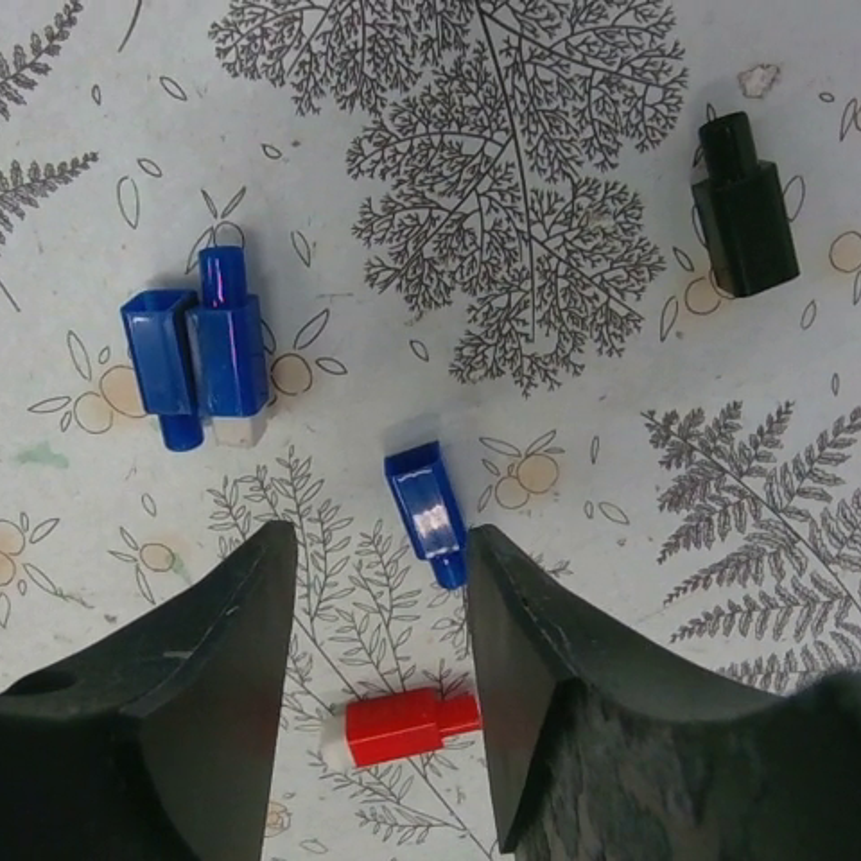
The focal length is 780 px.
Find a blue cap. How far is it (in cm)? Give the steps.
Position in the image: (417, 467)
Opposite edges: (409, 451), (454, 587)
Apparent size = sqrt((454 - 409)^2 + (587 - 451)^2) = 143 px
True size: about 3.4 cm
Distance = focal length * true size / apparent size = 780 * 3.4 / 143 = 18.5 cm
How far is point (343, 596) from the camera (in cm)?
19.5
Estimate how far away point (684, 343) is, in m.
0.168
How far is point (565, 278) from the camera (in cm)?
16.2
